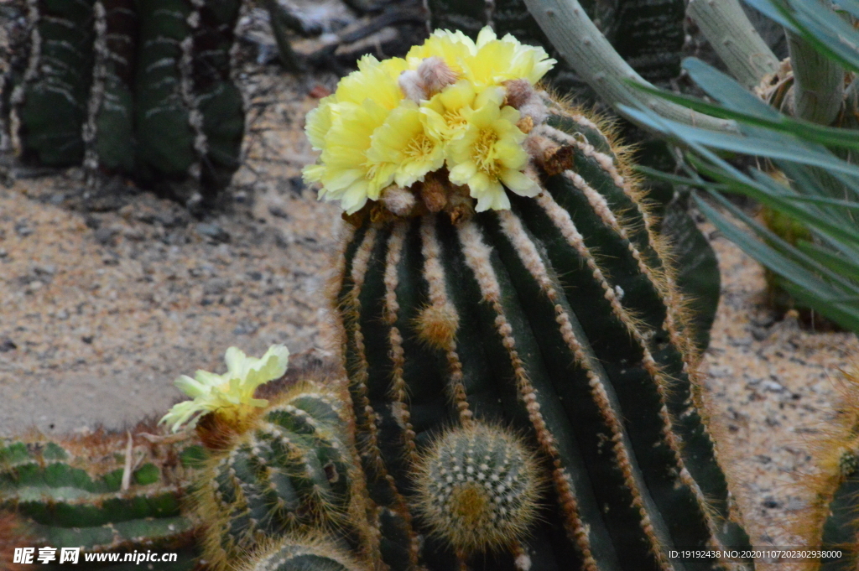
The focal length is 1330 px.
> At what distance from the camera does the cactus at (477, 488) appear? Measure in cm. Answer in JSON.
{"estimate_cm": 78.6}
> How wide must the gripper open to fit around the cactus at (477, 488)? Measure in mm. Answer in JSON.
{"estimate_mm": 75}
